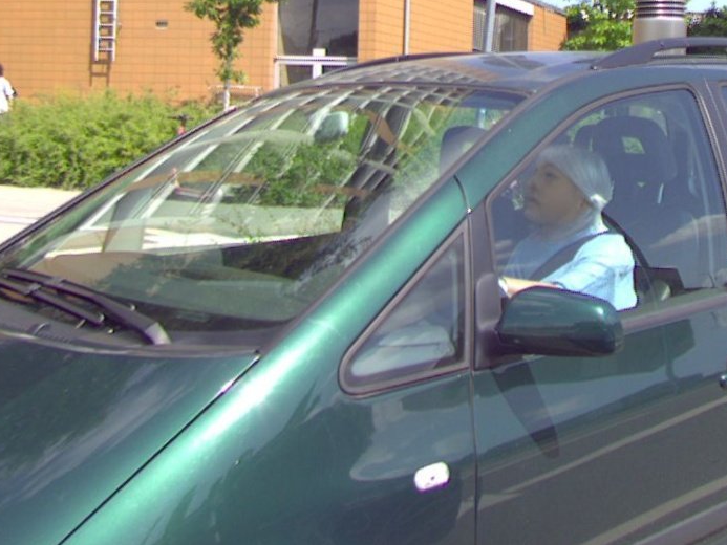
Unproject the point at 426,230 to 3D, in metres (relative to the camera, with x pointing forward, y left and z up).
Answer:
(3.90, -0.23, 0.16)

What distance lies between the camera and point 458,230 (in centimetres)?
383

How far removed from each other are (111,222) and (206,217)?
1.12 feet

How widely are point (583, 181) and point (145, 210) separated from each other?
1.34 meters

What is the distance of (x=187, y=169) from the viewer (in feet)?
10.9

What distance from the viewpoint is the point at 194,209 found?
345cm

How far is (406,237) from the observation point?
3.96 m

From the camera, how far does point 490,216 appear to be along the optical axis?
362 cm

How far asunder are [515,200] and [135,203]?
1267mm

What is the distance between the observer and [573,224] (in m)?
4.57

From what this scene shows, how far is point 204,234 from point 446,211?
949 mm

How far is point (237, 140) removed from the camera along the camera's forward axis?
11.1 ft

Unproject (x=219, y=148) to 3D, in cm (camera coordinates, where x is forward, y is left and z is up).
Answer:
(321, 44, 37)

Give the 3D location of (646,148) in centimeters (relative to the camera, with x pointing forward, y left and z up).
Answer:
(291, -80, 34)

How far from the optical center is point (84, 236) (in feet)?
10.4

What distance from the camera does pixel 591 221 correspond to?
14.4ft
